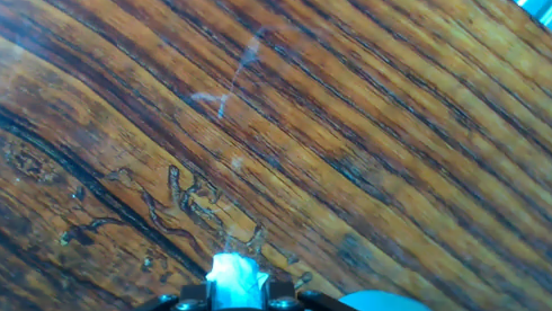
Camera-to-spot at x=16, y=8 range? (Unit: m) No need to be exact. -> 0.34 metres
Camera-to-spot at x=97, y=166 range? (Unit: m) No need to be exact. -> 0.37 metres
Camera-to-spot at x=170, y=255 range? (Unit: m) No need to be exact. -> 0.38 metres
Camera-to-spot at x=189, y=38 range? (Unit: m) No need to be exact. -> 0.35 metres
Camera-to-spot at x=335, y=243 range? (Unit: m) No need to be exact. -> 0.38 metres
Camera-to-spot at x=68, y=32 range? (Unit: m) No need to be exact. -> 0.34 metres
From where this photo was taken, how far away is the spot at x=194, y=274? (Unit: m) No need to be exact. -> 0.39 metres
